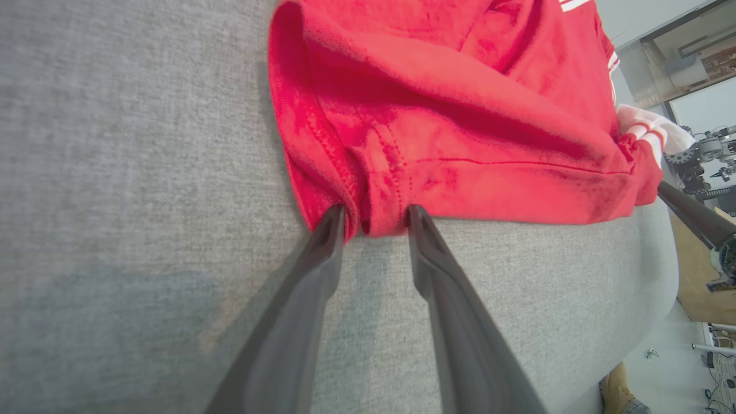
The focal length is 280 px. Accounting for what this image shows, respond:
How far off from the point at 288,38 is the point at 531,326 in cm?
19.3

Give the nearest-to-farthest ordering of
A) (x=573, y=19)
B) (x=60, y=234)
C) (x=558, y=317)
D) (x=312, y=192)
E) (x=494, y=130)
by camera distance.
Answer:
(x=60, y=234)
(x=312, y=192)
(x=494, y=130)
(x=558, y=317)
(x=573, y=19)

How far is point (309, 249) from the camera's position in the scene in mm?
84

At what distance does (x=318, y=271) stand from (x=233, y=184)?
0.130 feet

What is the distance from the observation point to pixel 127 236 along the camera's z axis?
0.237 ft

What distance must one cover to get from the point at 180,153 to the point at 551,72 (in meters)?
0.236

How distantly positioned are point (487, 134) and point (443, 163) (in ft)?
0.119

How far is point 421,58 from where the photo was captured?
10.8cm

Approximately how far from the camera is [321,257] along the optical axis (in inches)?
3.13

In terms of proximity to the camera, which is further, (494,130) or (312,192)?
(494,130)

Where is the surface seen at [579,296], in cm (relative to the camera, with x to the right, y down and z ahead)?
(15.4, 7.3, 20.0)

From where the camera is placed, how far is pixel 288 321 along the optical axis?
6.4 cm

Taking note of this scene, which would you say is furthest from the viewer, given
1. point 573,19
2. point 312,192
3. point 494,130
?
point 573,19

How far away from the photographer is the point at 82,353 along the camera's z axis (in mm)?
65

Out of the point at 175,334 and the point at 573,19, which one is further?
the point at 573,19

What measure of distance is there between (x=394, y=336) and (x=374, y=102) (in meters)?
0.095

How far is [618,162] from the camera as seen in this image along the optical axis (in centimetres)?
20.7

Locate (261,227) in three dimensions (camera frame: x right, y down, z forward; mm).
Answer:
(-35, 10, 90)

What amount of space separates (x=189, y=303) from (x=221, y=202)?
3.0cm

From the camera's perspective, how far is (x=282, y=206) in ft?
0.311

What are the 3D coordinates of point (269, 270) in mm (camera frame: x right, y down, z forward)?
(-32, 24, 90)

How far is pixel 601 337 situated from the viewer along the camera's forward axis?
224 millimetres

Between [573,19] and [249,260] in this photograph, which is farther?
[573,19]
